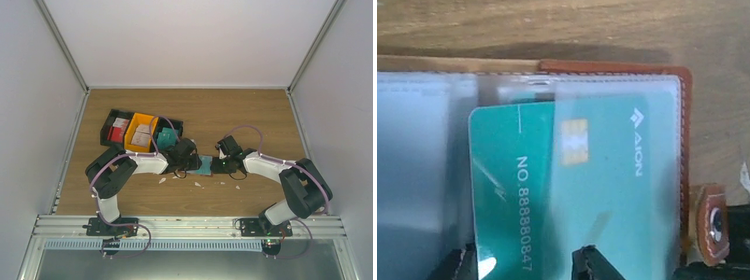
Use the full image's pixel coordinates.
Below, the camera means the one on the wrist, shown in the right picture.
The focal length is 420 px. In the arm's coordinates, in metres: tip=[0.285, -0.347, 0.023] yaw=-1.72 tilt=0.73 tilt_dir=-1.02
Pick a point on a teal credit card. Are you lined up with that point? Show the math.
Teal credit card: at (620, 196)
Going straight down, the gripper lands at: (522, 274)
Error right in the image ≈ 0.031 m
Error up in the image ≈ 0.014 m
Image right, in the arm's axes = (cos(yaw), sin(yaw)) = (cos(-1.72), sin(-1.72)) = (-0.149, -0.989)
Image up, in the arm's axes = (-sin(yaw), cos(yaw)) = (0.989, -0.149)
Move = error right × image right + error up × image up = 0.031 × (-0.149, -0.989) + 0.014 × (0.989, -0.149) = (0.009, -0.033) m
New position = tip + move = (0.285, -0.347) + (0.009, -0.033) = (0.294, -0.380) m
Distance to move = √(0.009² + (-0.033)²) = 0.034 m
Lined up (within 0.02 m)? 0.034 ≥ 0.02, so no
